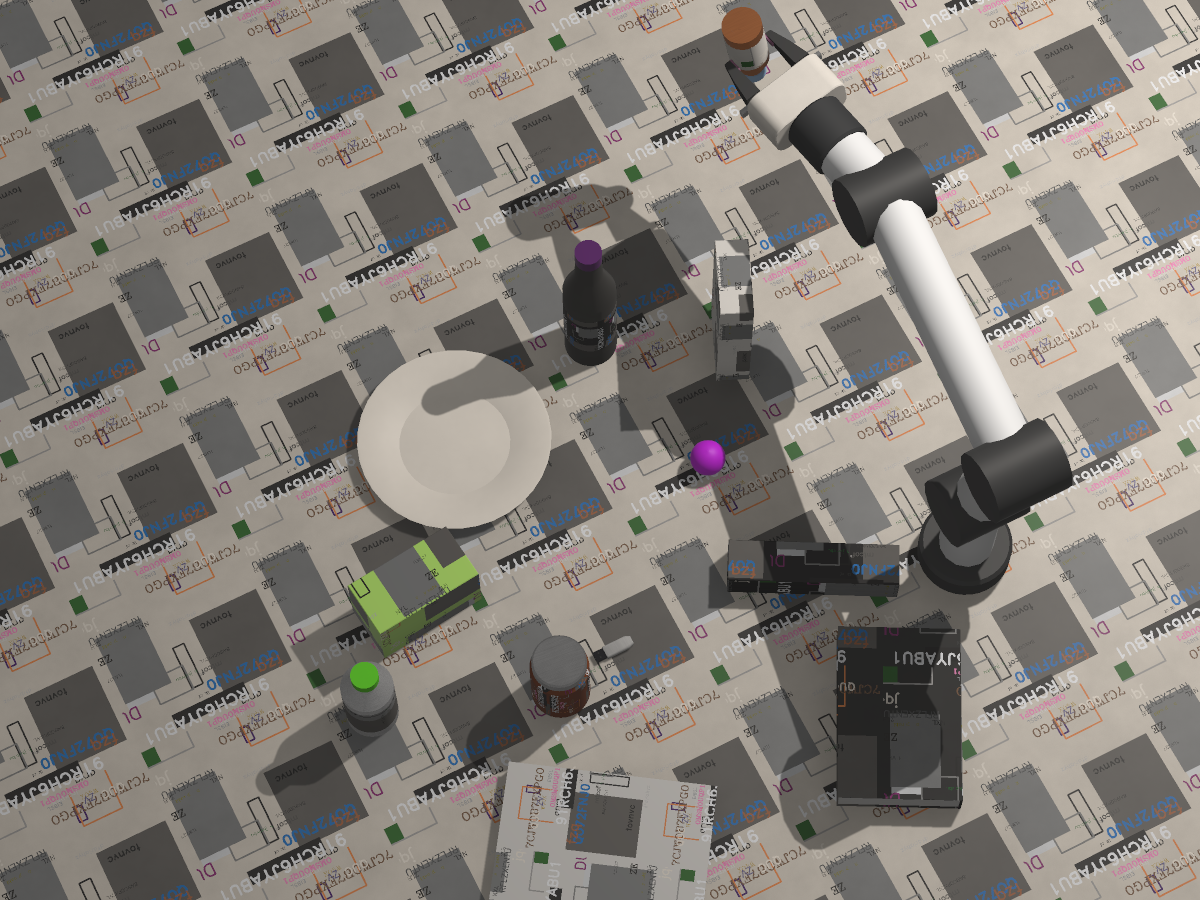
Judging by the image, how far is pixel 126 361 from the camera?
3770 millimetres

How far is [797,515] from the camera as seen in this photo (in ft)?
12.100

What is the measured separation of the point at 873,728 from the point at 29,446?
1005mm

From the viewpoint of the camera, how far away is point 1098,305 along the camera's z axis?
12.423 feet

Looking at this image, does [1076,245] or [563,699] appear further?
[1076,245]

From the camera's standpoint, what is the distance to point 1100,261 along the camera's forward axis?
3809mm

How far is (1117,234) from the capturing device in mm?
3822

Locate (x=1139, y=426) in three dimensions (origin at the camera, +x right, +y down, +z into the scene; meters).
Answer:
(0.611, -0.027, 3.727)

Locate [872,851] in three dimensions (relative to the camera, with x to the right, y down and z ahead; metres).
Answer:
(0.293, 0.431, 3.535)

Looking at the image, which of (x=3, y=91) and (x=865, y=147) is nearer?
(x=865, y=147)

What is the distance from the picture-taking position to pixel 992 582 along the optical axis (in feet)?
11.923

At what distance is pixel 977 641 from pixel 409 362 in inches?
28.16

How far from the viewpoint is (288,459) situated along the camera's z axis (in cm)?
372.1

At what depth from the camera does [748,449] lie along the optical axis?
3.720 m

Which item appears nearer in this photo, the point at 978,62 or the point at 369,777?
the point at 369,777

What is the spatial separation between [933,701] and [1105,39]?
2.869 ft

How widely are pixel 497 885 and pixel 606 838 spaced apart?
0.127m
